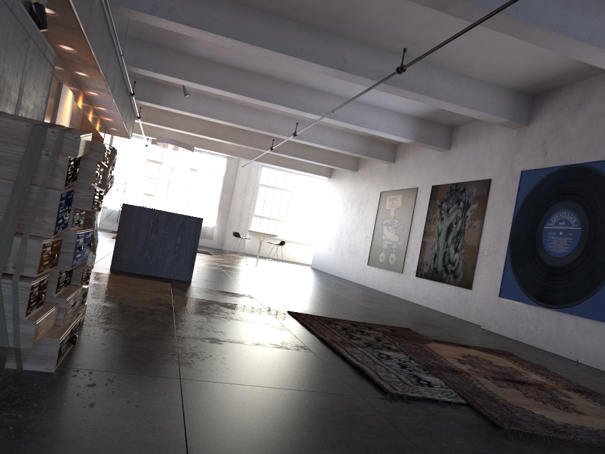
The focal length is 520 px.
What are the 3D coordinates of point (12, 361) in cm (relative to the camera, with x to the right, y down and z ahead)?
(-154, 61, 258)

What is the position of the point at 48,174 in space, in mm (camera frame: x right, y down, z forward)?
(-1365, -314, 2580)

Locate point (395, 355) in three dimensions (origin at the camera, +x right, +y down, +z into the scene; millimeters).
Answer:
(633, 1045, 4671)

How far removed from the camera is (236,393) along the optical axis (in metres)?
2.84

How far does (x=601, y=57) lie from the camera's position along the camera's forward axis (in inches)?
226

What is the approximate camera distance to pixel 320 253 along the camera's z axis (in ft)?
63.2

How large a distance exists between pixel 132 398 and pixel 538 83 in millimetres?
7712

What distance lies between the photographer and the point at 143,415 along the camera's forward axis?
229cm

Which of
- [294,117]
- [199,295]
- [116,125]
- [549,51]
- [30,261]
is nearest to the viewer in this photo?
[30,261]

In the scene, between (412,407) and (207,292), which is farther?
(207,292)

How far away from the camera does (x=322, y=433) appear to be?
8.14 feet

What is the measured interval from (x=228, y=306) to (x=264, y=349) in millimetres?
2001

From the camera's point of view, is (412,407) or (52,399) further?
(412,407)

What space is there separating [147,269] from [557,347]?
5.88 meters

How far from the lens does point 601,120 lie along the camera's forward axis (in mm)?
7193

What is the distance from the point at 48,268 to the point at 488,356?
4.47m

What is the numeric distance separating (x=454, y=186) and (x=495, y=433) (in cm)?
852

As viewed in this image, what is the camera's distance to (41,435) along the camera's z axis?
192 cm

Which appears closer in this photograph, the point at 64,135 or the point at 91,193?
the point at 64,135

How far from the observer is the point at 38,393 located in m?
2.32

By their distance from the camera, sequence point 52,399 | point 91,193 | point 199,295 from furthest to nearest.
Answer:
point 199,295 → point 91,193 → point 52,399

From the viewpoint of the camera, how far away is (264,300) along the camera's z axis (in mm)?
7228

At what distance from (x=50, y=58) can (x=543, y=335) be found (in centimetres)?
693
